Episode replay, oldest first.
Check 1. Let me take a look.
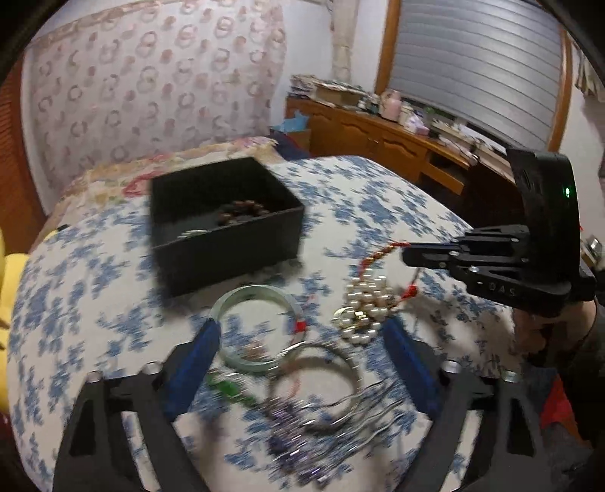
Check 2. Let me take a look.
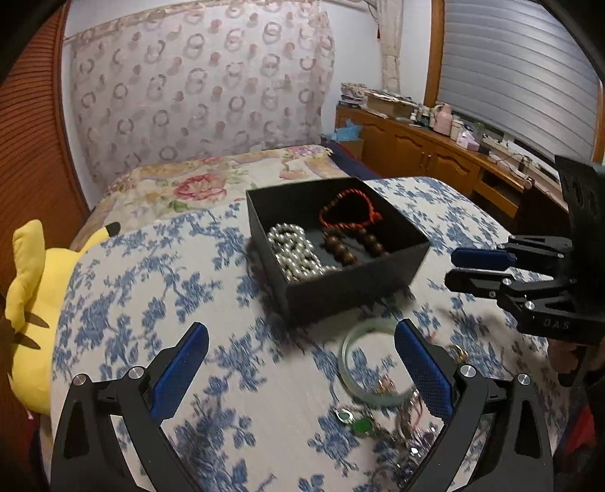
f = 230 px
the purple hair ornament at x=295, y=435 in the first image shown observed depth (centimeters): 10.1
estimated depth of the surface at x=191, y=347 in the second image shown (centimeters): 9.1
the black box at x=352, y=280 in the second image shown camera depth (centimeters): 15.8
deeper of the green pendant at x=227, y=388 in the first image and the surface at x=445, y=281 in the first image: surface at x=445, y=281 in the first image
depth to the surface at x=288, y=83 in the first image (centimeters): 179.6
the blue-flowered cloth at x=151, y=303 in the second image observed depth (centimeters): 18.1
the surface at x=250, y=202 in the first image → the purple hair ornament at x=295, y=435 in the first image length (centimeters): 23.3
